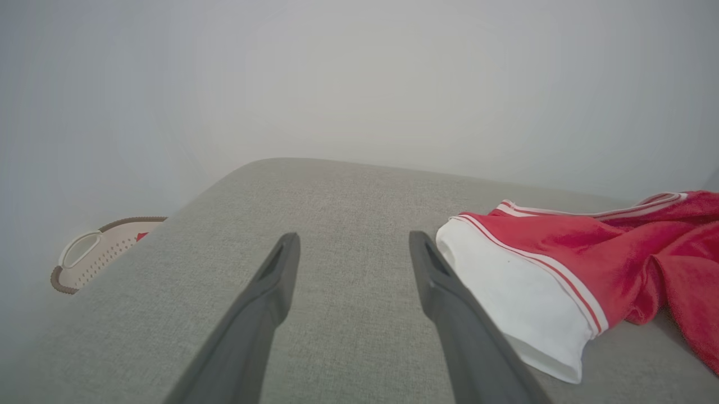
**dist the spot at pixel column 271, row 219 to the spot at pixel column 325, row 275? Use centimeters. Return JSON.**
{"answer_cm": 11.5}

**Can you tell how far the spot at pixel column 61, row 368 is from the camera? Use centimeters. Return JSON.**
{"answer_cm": 19.5}

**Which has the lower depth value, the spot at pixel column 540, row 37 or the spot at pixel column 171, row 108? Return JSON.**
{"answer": "spot at pixel column 540, row 37"}

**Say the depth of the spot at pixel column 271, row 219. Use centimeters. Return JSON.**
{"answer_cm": 33.5}

